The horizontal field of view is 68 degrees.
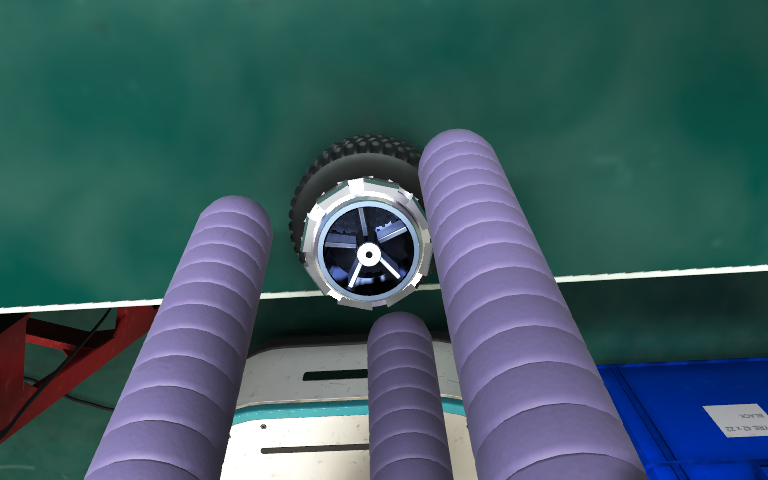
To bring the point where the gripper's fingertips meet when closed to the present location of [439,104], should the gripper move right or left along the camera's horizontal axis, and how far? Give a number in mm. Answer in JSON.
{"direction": "right", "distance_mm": 20}

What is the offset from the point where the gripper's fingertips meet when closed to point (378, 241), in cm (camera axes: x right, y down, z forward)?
(0.4, 0.2, -1.2)

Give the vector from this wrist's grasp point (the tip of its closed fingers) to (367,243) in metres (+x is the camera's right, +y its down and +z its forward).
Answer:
(0.001, 0.002, -0.019)

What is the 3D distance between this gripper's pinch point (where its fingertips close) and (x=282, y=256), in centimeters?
4.0

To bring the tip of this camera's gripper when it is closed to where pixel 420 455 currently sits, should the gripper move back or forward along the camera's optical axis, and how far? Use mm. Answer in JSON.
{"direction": "back", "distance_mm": 28}

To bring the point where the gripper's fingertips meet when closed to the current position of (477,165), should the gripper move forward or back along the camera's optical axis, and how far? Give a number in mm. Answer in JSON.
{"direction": "back", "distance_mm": 36}

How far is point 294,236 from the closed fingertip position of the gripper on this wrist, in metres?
0.018

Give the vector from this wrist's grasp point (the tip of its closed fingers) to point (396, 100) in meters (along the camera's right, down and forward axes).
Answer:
(0.008, -0.036, 0.013)

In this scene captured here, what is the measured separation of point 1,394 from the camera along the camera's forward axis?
598mm

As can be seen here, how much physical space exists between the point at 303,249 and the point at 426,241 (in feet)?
0.091

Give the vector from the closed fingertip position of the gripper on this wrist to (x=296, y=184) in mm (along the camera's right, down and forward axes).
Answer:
(-20, -14, 22)

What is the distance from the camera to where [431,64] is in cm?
15.1

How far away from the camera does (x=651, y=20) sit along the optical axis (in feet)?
0.478

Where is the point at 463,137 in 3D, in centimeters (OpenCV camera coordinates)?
(1.6, -2.1, 11.5)

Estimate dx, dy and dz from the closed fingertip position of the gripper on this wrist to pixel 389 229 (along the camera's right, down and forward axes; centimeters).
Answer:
(0.6, -0.1, -0.8)

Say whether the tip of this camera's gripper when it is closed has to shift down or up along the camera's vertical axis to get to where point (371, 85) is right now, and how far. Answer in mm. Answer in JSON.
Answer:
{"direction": "up", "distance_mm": 40}

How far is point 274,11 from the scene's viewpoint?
0.483ft

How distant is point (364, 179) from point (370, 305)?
29 millimetres

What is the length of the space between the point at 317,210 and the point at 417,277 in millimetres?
27

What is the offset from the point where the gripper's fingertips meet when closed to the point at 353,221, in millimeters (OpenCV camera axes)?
(-2, -3, -3)
